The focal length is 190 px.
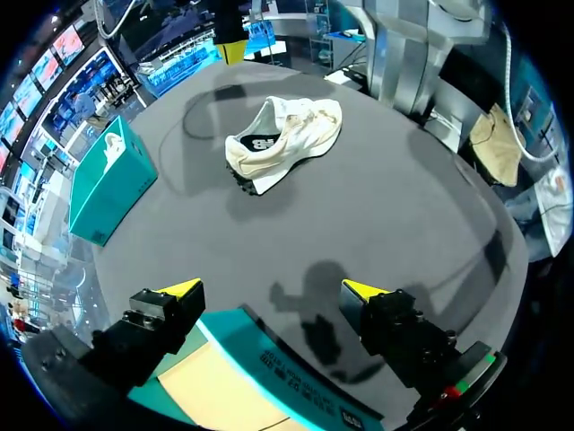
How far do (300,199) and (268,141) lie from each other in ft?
0.415

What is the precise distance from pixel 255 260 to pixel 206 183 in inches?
8.25

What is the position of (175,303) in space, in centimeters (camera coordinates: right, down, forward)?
(-4.5, 3.8, 6.6)

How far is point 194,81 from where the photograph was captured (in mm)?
684

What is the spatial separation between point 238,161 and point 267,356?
290 millimetres

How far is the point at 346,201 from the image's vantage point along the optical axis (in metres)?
0.333

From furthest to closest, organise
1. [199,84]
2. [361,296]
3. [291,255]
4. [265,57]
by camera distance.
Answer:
1. [265,57]
2. [199,84]
3. [291,255]
4. [361,296]

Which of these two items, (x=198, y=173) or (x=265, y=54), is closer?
(x=198, y=173)

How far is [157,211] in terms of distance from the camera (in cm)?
39.5

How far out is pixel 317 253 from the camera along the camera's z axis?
0.305 m

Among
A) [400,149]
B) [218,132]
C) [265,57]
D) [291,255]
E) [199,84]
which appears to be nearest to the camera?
[291,255]

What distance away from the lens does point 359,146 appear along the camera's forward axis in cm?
37.7

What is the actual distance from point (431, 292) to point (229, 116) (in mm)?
650

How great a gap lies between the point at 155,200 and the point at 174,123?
321 millimetres

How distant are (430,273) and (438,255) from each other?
0.039 m

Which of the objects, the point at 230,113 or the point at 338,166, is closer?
the point at 338,166

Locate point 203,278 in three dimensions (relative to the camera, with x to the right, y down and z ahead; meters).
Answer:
(-0.144, 0.117, 0.315)

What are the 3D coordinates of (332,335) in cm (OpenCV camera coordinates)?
(8.1, 18.9, 24.8)

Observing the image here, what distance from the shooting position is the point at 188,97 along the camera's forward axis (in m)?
0.610

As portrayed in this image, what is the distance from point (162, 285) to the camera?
31.9 cm

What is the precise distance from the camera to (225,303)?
292 millimetres

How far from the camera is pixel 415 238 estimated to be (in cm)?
28.3
